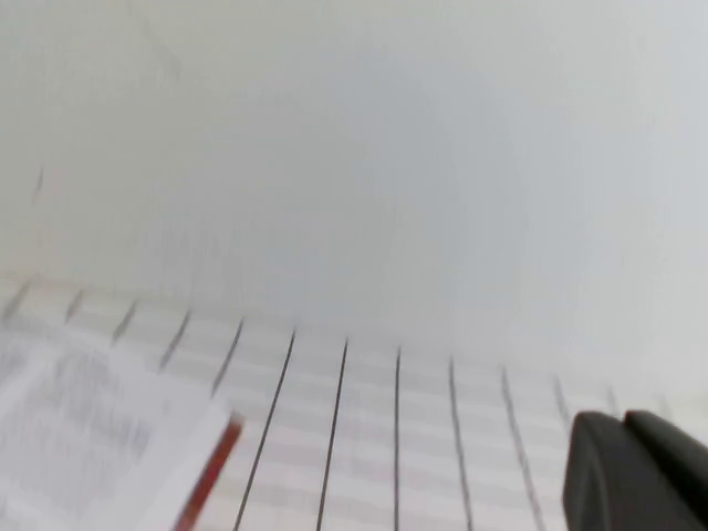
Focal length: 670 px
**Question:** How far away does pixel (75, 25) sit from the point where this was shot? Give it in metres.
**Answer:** 0.514

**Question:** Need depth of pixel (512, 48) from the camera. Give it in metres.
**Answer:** 0.494

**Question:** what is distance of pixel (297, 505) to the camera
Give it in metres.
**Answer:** 0.420

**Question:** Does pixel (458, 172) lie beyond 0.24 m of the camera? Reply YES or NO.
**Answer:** YES.

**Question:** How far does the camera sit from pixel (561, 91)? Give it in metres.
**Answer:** 0.507

